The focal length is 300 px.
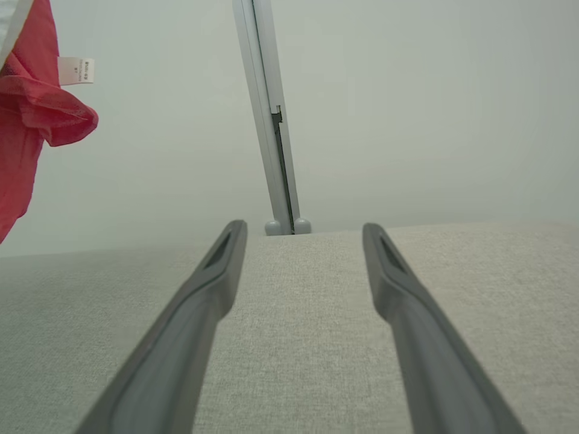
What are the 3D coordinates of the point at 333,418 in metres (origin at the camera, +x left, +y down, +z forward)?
(-0.027, 0.124, 0.179)

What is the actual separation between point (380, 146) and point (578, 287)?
0.41 meters

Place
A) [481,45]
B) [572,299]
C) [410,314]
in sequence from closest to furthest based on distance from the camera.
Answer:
1. [410,314]
2. [572,299]
3. [481,45]

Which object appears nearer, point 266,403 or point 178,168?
point 266,403

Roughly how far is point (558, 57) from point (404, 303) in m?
0.67

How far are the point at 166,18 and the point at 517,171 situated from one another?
74.6cm

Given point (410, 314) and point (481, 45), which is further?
point (481, 45)

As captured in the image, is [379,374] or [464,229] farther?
[464,229]

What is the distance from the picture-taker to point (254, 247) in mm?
397

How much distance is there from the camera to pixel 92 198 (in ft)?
2.46

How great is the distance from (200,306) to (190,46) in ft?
2.02

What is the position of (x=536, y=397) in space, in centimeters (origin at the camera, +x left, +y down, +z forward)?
(-15.3, 11.2, 16.8)

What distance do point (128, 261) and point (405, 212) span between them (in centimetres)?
54.1

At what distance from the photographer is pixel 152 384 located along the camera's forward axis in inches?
2.21

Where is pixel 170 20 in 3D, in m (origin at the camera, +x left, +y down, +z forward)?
(0.218, -0.361, 0.542)

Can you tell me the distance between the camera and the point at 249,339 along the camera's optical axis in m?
0.24

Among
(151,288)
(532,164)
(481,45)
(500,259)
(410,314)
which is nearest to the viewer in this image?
(410,314)

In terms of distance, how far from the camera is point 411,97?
0.54 m

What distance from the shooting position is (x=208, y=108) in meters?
0.61

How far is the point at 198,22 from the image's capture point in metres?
0.54

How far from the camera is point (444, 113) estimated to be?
545 millimetres

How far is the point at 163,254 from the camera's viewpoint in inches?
16.12

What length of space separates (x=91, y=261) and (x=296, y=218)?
404 millimetres
